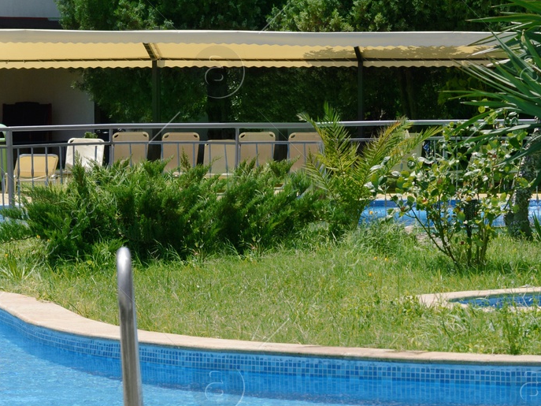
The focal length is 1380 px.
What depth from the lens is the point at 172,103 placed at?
28.0 m

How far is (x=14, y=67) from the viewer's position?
76.2 ft

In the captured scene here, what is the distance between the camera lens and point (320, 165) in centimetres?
1537

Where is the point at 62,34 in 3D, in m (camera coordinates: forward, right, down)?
(21.13, -3.12, -2.53)

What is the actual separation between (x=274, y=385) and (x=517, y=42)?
9.15 feet

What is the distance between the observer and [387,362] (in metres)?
8.17

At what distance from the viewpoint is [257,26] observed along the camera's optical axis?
96.4 ft

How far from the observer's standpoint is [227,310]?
10.0 metres

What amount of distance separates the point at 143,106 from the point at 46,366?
63.0 feet

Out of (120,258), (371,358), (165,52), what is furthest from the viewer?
(165,52)

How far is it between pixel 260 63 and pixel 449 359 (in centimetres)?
1631

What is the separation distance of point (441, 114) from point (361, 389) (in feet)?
58.9

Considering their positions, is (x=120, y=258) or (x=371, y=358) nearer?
(x=120, y=258)

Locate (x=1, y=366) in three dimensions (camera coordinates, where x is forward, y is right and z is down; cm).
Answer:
(978, -187, 114)

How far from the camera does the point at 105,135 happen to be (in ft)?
95.9

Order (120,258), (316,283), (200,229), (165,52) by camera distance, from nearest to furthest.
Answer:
(120,258)
(316,283)
(200,229)
(165,52)

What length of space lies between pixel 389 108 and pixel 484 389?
19.4 metres

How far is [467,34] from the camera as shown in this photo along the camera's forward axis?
2151cm

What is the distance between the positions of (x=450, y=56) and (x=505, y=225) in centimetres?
993

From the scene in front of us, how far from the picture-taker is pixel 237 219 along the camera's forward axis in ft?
43.7

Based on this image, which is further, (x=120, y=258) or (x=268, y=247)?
(x=268, y=247)

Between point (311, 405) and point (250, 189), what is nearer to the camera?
point (311, 405)

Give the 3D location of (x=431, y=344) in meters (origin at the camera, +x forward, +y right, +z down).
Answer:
(8.69, 1.02, 0.90)
